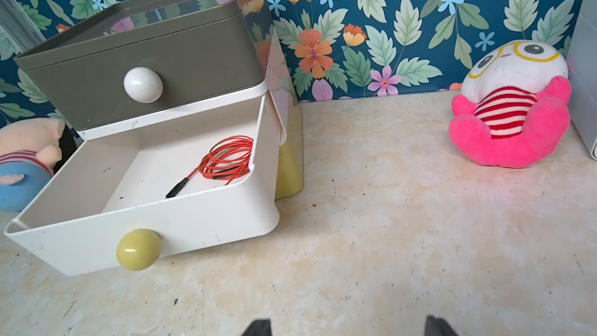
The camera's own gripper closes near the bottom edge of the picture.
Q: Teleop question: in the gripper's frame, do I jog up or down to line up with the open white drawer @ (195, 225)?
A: Move the gripper down.
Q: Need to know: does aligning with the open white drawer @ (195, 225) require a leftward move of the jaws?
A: Yes.
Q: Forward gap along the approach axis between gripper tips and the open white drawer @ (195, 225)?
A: 0.123 m or so.
